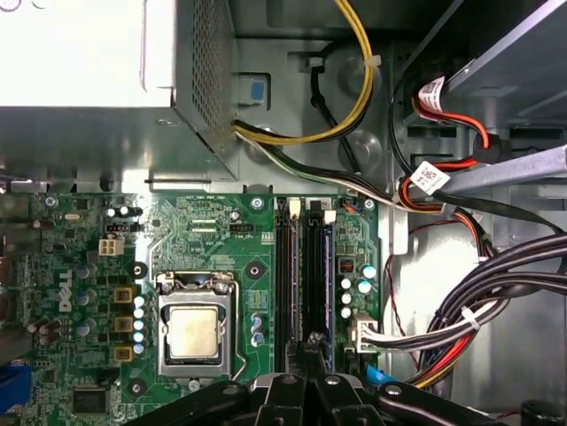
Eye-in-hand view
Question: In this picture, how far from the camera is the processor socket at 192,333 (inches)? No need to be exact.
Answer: 9 inches.

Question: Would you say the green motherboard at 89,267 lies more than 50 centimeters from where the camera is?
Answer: No.

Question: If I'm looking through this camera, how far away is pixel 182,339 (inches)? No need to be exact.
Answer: 9 inches.

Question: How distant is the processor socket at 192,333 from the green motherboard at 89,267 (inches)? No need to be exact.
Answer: 3 inches.

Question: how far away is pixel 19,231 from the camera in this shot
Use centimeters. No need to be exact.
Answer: 22 centimeters.

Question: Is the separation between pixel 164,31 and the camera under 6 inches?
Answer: Yes.

